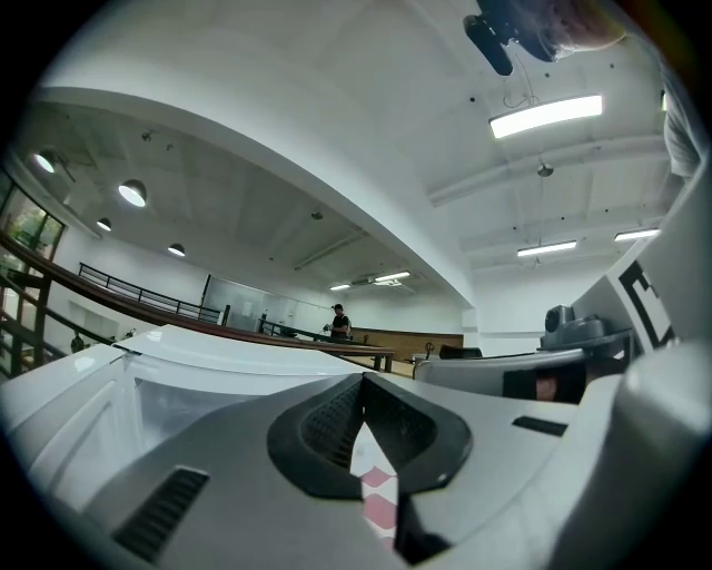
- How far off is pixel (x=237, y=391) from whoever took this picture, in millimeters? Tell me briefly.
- The z-distance from the camera to pixel (x=237, y=391) is 168 mm.
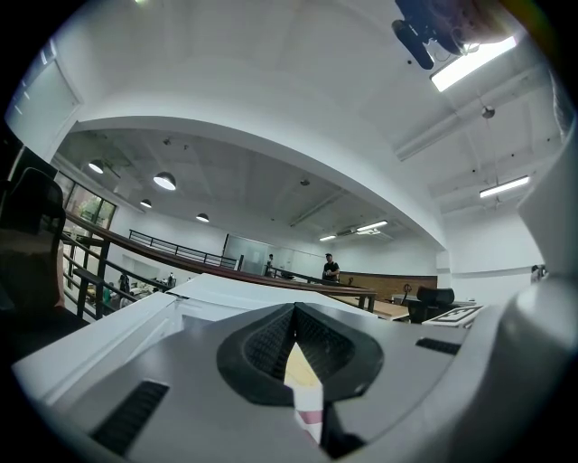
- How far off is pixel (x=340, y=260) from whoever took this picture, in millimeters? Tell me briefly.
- The z-distance from the camera to pixel (x=340, y=260) is 5730 mm.
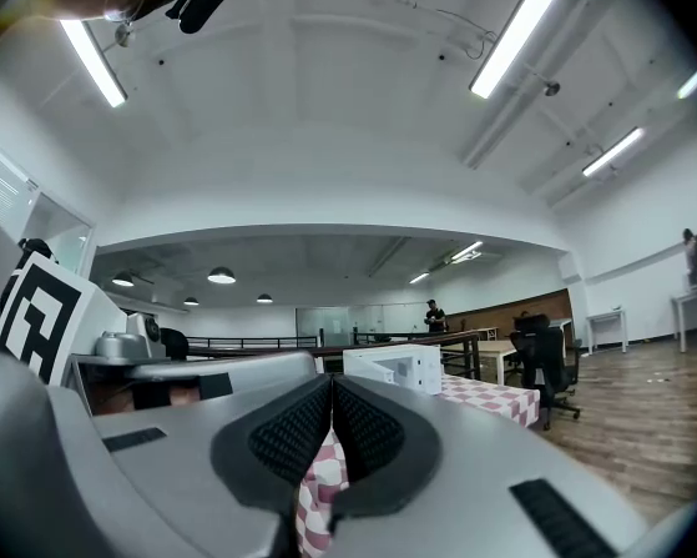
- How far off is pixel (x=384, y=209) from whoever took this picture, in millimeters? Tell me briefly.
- The z-distance from the camera to pixel (x=384, y=209) is 1987 mm.
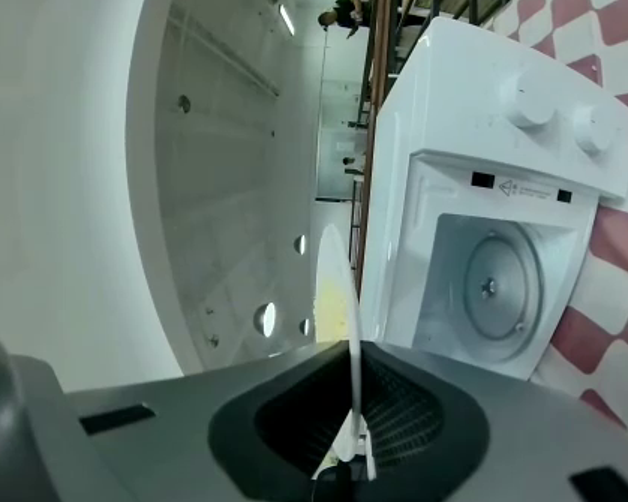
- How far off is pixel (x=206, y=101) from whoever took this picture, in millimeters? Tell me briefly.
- The z-distance from the camera to pixel (x=206, y=101) is 3093 mm.
